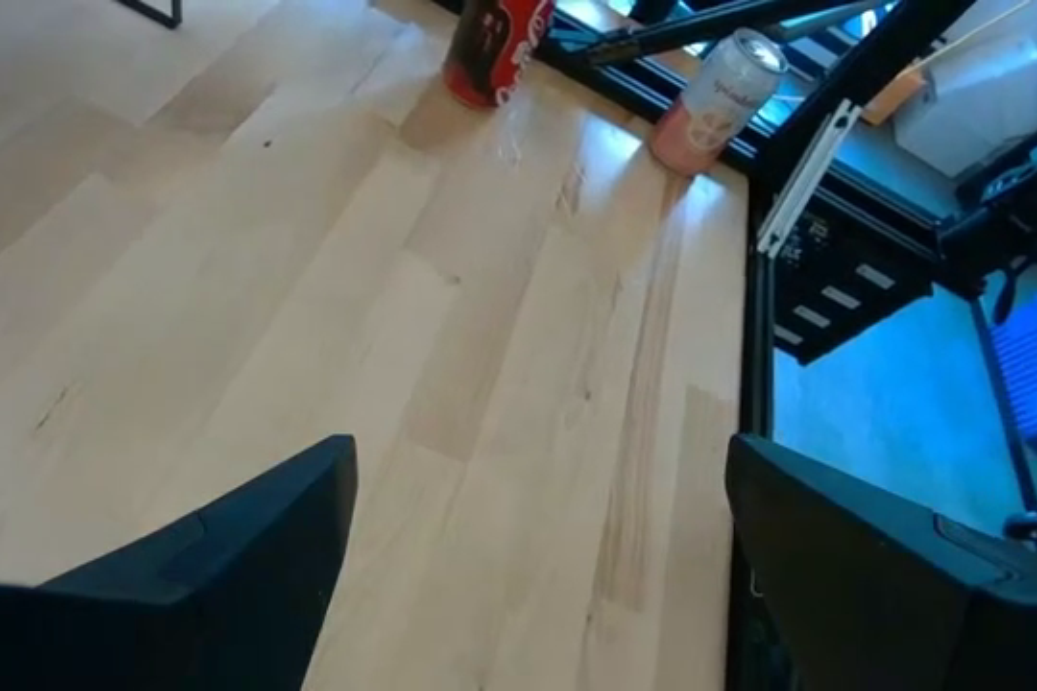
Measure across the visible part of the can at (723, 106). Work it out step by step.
Real size ≈ 5.9 cm
Edges: (692, 83), (746, 124)
Apparent size = sqrt((746 - 692)^2 + (124 - 83)^2) = 68 px
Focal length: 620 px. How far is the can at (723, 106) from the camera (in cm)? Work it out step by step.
Distance = focal length * real size / apparent size = 620 * 5.9 / 68 = 53.8 cm
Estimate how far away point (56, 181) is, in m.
0.36
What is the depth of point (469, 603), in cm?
33.0
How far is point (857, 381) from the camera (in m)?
1.92
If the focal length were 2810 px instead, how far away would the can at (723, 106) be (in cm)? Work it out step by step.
Distance = focal length * real size / apparent size = 2810 * 5.9 / 68 = 243.8 cm
